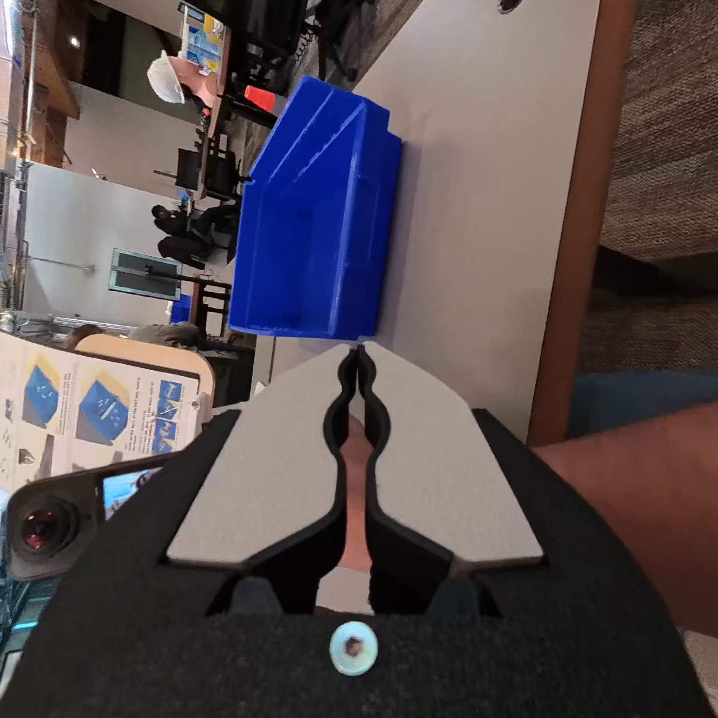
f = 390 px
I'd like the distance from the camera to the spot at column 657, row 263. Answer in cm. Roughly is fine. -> 84 cm.
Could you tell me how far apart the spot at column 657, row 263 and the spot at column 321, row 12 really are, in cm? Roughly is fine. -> 315 cm.
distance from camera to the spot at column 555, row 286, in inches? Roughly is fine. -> 8 in.
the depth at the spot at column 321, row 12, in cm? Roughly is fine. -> 288 cm.
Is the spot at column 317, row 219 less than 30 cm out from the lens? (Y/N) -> N.
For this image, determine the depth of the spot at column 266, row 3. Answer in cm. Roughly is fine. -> 233 cm.
